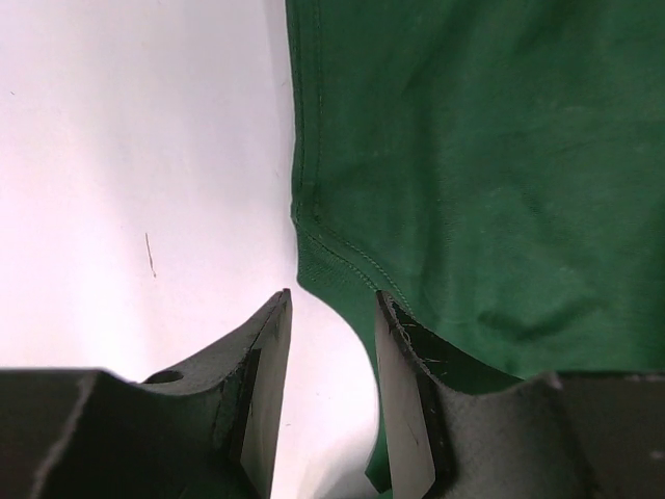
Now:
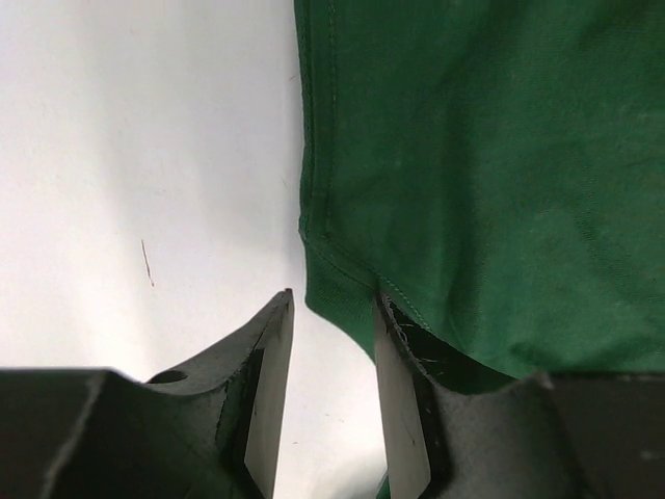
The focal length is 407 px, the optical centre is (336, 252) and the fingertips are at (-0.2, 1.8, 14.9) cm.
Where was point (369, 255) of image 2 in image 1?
[353, 235]
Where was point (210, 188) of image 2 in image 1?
[209, 180]
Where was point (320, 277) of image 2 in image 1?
[310, 256]
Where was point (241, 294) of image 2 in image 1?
[238, 279]
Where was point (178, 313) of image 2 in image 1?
[178, 302]
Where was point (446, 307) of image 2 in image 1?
[421, 280]
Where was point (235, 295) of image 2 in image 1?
[232, 280]
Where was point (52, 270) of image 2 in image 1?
[57, 267]
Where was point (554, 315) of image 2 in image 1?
[512, 282]
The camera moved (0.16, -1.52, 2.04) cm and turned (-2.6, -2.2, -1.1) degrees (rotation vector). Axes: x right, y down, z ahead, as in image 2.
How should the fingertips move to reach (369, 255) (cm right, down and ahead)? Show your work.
In image 1: (353, 235)
Lens distortion: small
With the camera's turn undone = (353, 235) rotated by (2.6, 2.2, 1.1) degrees = (369, 217)
Disparity in y = 217 - 255 = -38 px
Pixels from centre = 217 - 252 = -35 px
Depth = (focal length * move down - pixels from centre * move ahead) / disparity = (407 * (-1.52) - (-35) * 2.04) / (-38) = (-618.64 - (-71.4)) / (-38) = -547.24 / (-38) = 14.4 cm
Right of the camera = (x - centre x) * depth / focal length = (369 - 336) * 14.4 / 407 = 1.2 cm
Down from the camera = (y - centre y) * depth / focal length = (255 - 252) * 14.4 / 407 = 0.1 cm
From the fingertips = (right, down, depth) - fingertips = (1.2, 0.1, 14.4) - (-0.2, 1.8, 14.9) = (1.4, -1.7, -0.5) cm
If I closed now, would that point be between the fingertips? maybe
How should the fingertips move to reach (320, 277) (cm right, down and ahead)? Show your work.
In image 1: (310, 256)
Lens distortion: small
With the camera's turn undone = (310, 256) rotated by (2.6, 2.2, 1.1) degrees = (326, 237)
Disparity in y = 237 - 277 = -40 px
Pixels from centre = 237 - 252 = -15 px
Depth = (focal length * move down - pixels from centre * move ahead) / disparity = (407 * (-1.52) - (-15) * 2.04) / (-40) = (-618.64 - (-30.6)) / (-40) = -588.04 / (-40) = 14.7 cm
Right of the camera = (x - centre x) * depth / focal length = (320 - 336) * 14.7 / 407 = -0.6 cm
Down from the camera = (y - centre y) * depth / focal length = (277 - 252) * 14.7 / 407 = 0.9 cm
From the fingertips = (right, down, depth) - fingertips = (-0.6, 0.9, 14.7) - (-0.2, 1.8, 14.9) = (-0.4, -0.9, -0.2) cm
If I closed now, would that point be between the fingertips? maybe
